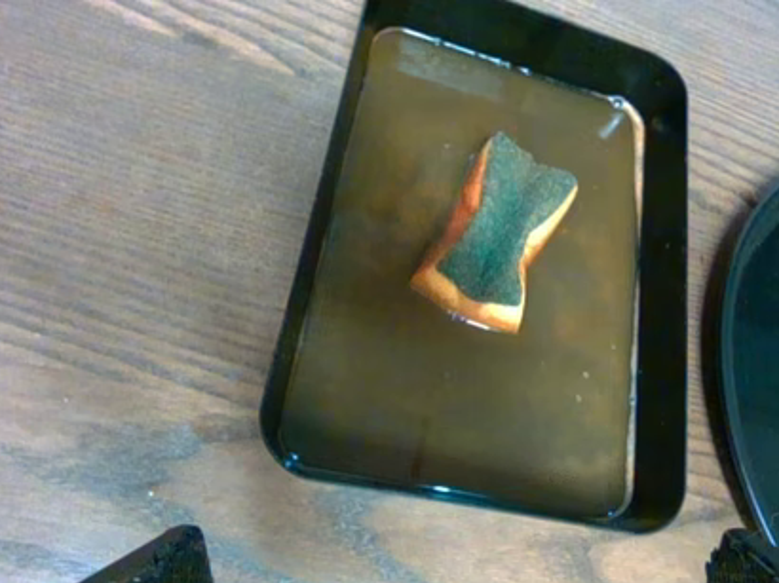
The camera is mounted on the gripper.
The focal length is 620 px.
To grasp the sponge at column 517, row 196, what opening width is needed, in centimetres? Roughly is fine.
I'd estimate 5 centimetres.
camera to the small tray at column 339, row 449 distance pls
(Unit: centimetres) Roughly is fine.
It's 27 centimetres away.
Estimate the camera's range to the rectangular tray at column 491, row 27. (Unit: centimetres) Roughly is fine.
It's 34 centimetres away.
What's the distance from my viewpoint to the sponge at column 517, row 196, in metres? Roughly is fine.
I'd estimate 0.31 metres.
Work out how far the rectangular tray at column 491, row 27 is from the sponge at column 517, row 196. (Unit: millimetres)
approx 111 millimetres
